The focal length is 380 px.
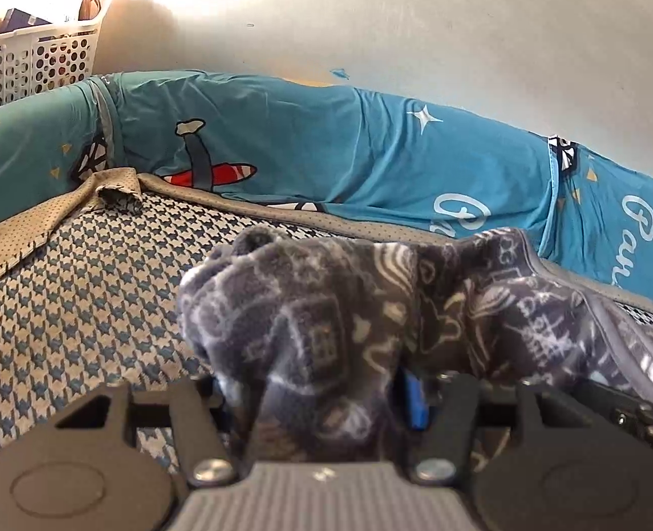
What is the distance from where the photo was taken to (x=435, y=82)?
1.668 feet

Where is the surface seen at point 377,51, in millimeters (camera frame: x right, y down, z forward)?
(77, -323, 505)

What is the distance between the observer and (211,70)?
0.566 metres

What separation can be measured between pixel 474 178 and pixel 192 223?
14.71 inches

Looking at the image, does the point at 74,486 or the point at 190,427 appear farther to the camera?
the point at 190,427

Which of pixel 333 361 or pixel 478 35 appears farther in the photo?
pixel 478 35

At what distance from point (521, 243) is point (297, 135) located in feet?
1.189

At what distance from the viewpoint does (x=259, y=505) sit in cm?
5.3

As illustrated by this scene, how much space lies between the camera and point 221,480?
5.9 centimetres

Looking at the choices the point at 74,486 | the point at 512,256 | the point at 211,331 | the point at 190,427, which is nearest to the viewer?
the point at 74,486

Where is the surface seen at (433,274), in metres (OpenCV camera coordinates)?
(0.058, 0.005, 0.199)

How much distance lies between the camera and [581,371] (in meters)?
0.161

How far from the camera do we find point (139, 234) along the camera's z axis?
0.421 meters

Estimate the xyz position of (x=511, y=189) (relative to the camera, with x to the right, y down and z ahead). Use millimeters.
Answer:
(250, -103, 463)

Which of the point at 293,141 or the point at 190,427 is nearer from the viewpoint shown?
the point at 190,427

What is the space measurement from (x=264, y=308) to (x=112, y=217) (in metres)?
0.432

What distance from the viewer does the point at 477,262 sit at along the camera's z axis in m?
0.215

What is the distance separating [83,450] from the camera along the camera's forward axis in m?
0.058

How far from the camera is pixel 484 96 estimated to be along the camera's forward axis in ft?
1.636

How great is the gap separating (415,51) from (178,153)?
39.2 cm

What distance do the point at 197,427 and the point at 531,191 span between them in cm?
51.5

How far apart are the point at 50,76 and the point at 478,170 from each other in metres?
0.683

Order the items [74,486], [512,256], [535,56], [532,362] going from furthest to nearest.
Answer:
[535,56], [512,256], [532,362], [74,486]
